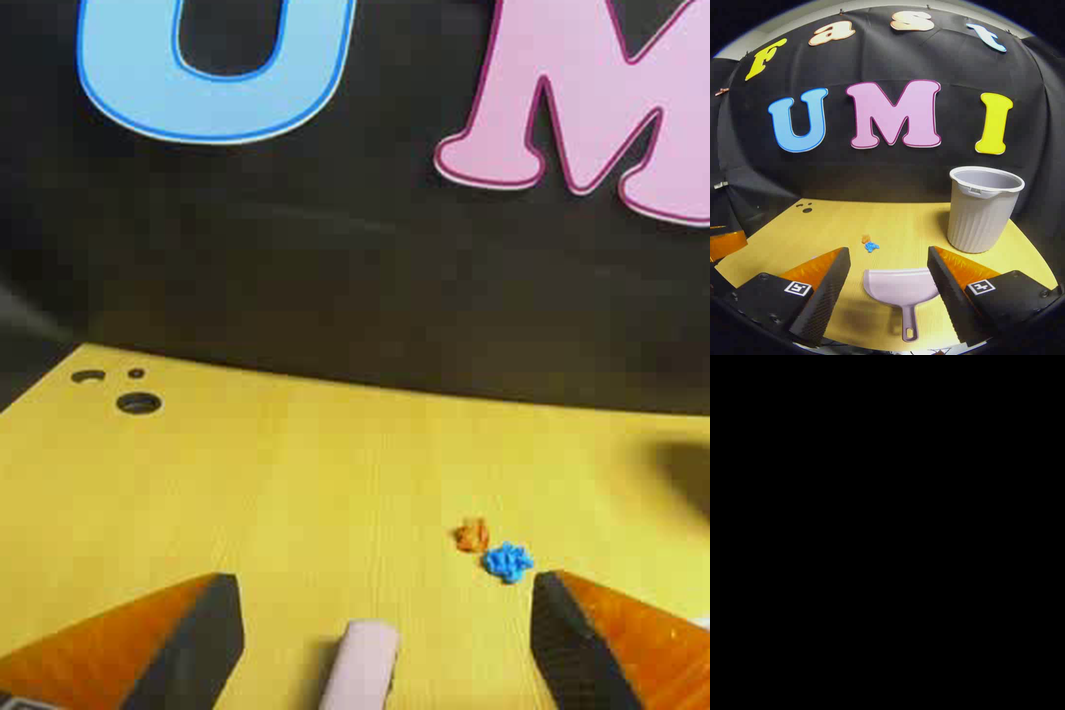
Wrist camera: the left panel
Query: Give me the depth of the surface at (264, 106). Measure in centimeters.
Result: Estimated at 53.6 cm.
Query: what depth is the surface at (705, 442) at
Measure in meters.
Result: Its depth is about 0.702 m.
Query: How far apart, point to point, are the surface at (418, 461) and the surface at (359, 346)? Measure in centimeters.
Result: Around 16.7 cm, point to point.
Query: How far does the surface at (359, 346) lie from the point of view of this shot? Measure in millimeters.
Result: The camera is 700 mm from the surface at (359, 346).
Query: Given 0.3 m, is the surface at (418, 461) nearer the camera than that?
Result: No.
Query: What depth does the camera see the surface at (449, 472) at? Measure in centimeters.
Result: Around 61.2 cm.
